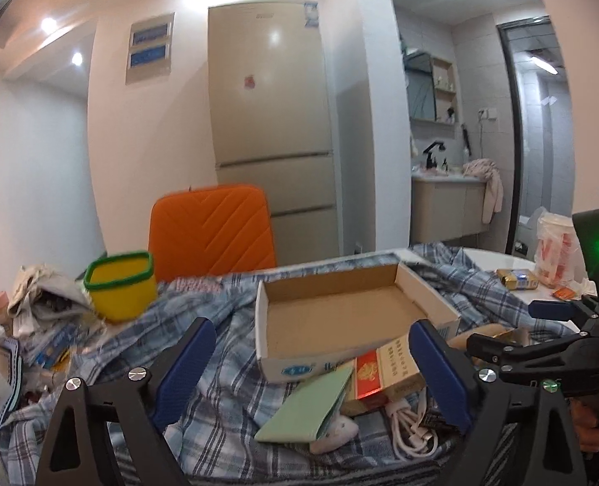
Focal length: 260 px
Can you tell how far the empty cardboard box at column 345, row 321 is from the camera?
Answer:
Around 35.2 cm.
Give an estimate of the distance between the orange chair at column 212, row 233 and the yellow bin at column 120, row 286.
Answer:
Around 29.7 cm.
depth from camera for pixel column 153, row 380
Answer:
Around 6.6 cm.
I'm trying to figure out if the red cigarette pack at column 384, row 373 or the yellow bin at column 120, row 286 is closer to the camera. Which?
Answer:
The red cigarette pack.
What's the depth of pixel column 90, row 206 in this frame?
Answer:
Around 236.4 cm.
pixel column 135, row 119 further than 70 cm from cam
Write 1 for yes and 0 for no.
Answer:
1
